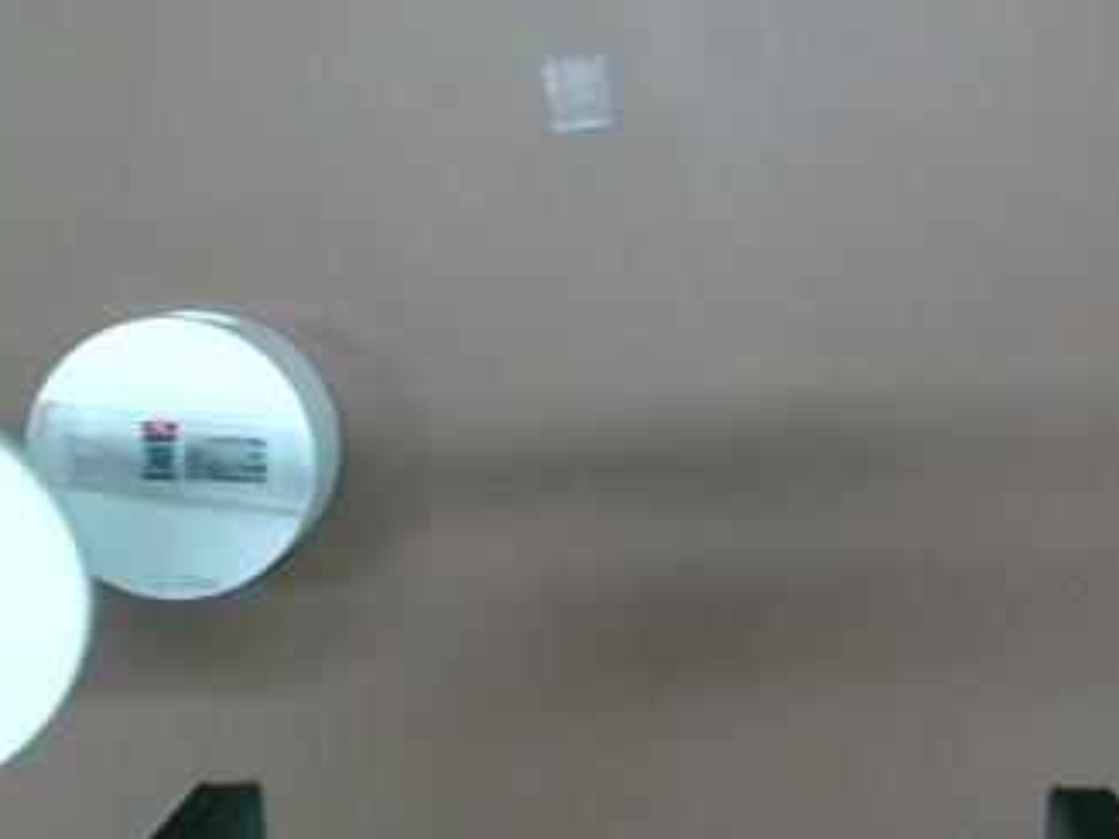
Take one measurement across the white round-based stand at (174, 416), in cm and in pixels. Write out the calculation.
True span ≈ 11.5 cm
Endpoints: (124, 324), (261, 573)
Apparent span = √((261 − 124)² + (573 − 324)²) = 284 px
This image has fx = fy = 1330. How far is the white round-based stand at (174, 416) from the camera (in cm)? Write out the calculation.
Depth = focal length × true span ÷ apparent span = 1330 × 11.5 ÷ 284 = 53.9 cm
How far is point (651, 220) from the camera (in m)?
0.568
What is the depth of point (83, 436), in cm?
53.9
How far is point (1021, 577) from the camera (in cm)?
58.8
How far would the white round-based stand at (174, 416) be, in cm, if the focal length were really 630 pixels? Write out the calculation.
Depth = focal length × true span ÷ apparent span = 630 × 11.5 ÷ 284 = 25.5 cm
